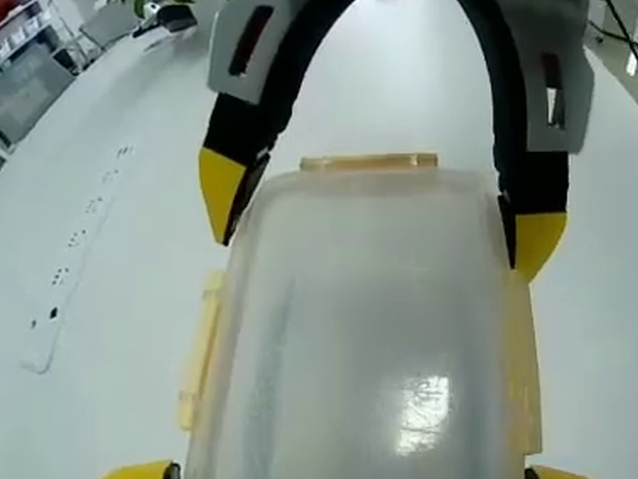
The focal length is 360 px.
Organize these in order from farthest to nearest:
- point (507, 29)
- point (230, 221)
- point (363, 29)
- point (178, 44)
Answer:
point (178, 44) > point (363, 29) > point (230, 221) > point (507, 29)

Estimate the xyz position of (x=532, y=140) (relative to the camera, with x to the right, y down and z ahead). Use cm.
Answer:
(6.5, -3.4, 9.5)

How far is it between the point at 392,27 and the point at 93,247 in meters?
0.444

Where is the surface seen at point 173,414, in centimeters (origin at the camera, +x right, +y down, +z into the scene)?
(-8.7, 9.6, 17.6)

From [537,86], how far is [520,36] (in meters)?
0.017

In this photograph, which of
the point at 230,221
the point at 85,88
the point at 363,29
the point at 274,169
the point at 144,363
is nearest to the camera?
the point at 230,221

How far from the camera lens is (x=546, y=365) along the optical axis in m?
0.147

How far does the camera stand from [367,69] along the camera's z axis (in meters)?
0.351

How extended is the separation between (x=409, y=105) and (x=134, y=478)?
1.041 feet

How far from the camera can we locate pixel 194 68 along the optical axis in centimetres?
47.9

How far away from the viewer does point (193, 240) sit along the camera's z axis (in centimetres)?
25.2

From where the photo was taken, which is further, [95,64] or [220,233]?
[95,64]

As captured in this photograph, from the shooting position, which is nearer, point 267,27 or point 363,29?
point 267,27

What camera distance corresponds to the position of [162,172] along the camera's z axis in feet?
1.040

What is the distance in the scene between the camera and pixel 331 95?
1.079ft

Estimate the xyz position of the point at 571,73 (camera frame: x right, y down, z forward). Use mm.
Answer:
(73, -55, 80)

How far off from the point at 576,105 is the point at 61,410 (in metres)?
0.337

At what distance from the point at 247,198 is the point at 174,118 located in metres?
0.312

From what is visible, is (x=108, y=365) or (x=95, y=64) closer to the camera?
(x=108, y=365)

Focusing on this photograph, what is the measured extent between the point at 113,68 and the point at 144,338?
0.790 metres

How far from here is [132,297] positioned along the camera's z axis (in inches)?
9.26

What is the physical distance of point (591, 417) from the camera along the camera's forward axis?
0.124 metres

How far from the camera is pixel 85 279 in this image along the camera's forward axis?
10.38 inches
